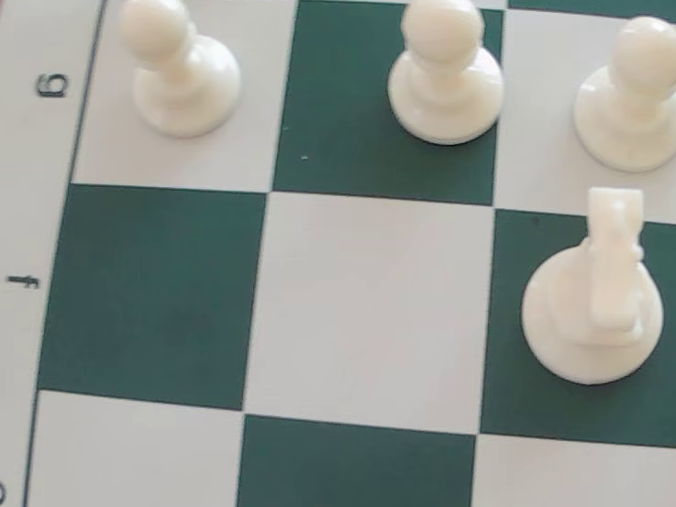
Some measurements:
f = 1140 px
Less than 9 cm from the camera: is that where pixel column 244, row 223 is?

no

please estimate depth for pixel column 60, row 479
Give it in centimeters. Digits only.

18.2

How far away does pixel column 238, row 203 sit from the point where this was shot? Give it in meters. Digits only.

0.191

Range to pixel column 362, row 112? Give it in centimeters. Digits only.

19.3

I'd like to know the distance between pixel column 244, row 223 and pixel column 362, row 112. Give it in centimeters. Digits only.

2.8

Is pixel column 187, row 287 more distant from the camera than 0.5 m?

no

